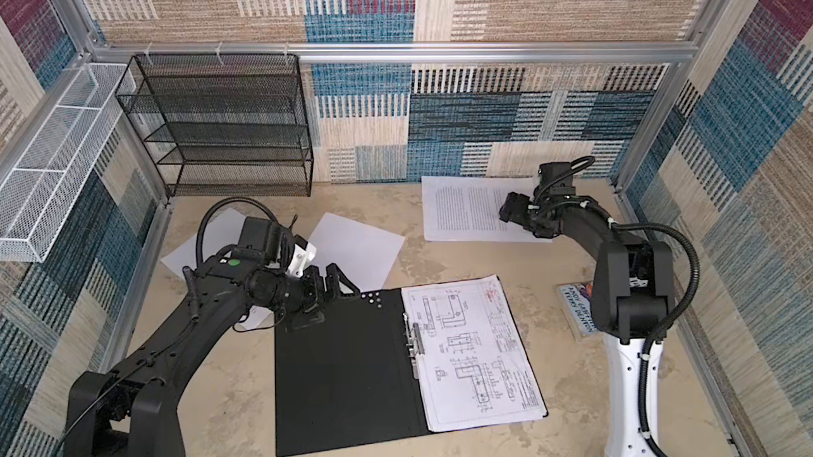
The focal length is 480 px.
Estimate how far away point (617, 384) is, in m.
0.668
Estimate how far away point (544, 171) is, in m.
0.955
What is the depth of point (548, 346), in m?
0.950
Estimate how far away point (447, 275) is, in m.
1.062
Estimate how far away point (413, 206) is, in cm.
119.4
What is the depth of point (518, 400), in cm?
87.7
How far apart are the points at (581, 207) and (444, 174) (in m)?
0.490
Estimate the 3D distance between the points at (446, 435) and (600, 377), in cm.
31.7
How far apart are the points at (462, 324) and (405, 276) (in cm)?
16.5
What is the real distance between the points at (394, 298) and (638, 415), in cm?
49.6
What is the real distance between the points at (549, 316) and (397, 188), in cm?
48.8
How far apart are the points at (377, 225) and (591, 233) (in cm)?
51.7
